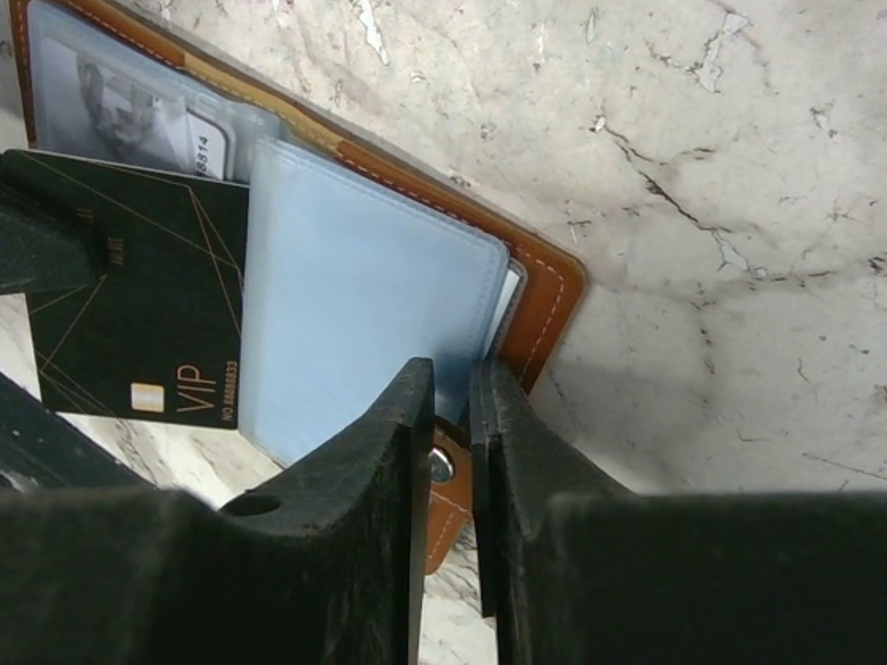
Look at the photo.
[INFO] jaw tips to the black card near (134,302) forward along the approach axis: 2.6 cm
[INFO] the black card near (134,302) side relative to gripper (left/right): Left
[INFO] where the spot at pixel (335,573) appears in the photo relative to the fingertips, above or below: Below
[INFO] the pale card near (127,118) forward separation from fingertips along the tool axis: 4.9 cm
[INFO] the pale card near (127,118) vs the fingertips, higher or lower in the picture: Higher
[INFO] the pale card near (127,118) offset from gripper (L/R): Left 7.5 cm
